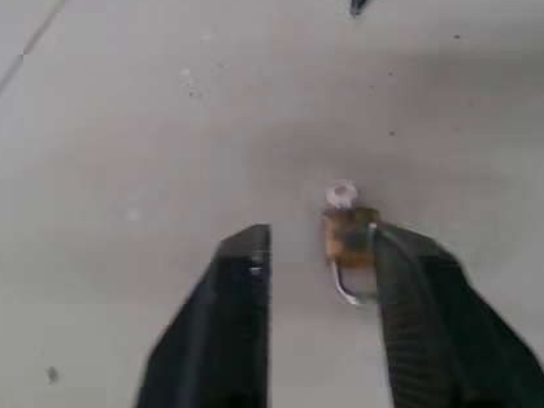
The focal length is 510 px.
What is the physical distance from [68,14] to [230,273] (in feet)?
1.018

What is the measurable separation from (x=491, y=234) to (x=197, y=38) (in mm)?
198

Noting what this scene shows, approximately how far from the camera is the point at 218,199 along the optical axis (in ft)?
0.732

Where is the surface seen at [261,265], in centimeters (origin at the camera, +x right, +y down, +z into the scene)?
(-0.2, 0.9, 7.8)

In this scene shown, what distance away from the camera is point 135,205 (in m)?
0.223

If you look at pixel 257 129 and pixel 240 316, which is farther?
pixel 257 129

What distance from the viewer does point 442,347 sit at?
6.5 centimetres

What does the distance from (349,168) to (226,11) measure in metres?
0.153

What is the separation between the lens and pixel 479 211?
0.701 ft

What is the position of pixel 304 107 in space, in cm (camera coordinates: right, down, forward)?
(1.6, -4.9, 26.0)

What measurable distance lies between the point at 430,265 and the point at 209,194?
0.158m

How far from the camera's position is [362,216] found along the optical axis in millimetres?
202

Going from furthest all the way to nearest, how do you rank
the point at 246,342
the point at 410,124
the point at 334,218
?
the point at 410,124
the point at 334,218
the point at 246,342

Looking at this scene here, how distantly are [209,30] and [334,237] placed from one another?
173 millimetres

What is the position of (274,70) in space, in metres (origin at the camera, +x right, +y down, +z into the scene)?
(0.001, -0.073, 0.279)

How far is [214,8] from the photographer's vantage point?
32.4 cm

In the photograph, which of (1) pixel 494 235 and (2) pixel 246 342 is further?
(1) pixel 494 235

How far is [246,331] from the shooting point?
0.067 metres

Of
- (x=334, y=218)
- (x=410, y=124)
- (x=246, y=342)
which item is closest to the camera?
(x=246, y=342)

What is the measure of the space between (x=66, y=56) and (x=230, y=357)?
281 millimetres

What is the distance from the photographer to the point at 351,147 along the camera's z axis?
0.788 feet

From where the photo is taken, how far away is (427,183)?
224mm

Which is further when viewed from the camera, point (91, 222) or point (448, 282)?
point (91, 222)
